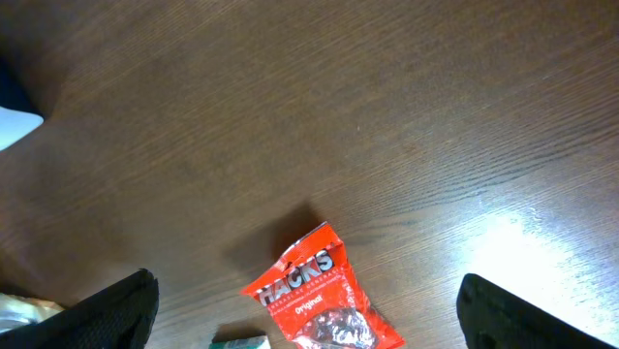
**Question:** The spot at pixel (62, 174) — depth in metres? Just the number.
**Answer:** 0.353

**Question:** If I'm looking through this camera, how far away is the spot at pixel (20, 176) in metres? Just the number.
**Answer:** 0.358

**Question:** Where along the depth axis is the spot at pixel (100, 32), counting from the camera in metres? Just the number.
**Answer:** 0.322

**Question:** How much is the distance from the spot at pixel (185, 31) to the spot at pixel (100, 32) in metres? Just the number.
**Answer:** 0.093

